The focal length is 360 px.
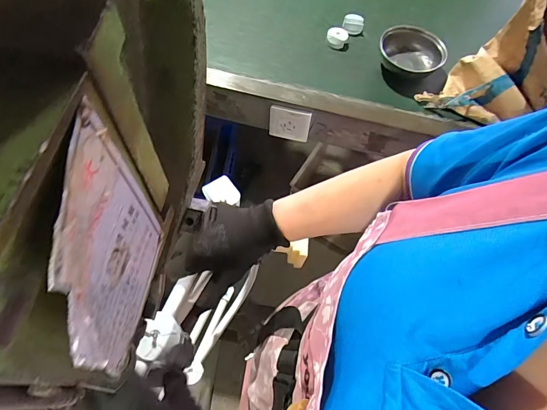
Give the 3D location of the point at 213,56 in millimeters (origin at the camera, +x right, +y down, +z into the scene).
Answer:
(-132, -329, 801)

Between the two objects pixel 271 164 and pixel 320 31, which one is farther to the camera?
pixel 271 164

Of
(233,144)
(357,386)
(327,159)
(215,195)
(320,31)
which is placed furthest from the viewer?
(327,159)

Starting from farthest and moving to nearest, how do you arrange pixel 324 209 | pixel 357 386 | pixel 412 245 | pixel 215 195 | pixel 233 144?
pixel 233 144 > pixel 215 195 > pixel 324 209 > pixel 412 245 > pixel 357 386

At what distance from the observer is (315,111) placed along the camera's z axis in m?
0.756

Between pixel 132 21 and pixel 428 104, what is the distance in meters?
0.731

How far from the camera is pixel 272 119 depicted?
0.790 m

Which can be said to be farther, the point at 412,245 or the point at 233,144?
the point at 233,144

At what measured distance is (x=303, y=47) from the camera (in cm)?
85.6

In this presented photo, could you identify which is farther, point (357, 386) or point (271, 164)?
point (271, 164)

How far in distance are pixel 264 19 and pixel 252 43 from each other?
0.317ft

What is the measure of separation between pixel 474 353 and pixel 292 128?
669 mm

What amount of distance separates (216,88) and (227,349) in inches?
38.68

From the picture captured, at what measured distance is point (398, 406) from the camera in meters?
0.189

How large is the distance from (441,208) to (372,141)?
567 millimetres

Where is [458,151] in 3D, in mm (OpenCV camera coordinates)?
(168, -49, 332)

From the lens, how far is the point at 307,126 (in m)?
0.793

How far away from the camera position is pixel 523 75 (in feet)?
2.335

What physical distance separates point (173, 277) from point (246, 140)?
1.222 metres

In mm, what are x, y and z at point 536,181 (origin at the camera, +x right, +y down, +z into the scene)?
(154, -14, 215)

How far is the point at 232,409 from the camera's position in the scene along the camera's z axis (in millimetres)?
1246

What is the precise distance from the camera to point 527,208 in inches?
8.17

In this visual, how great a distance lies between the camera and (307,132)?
2.652 feet
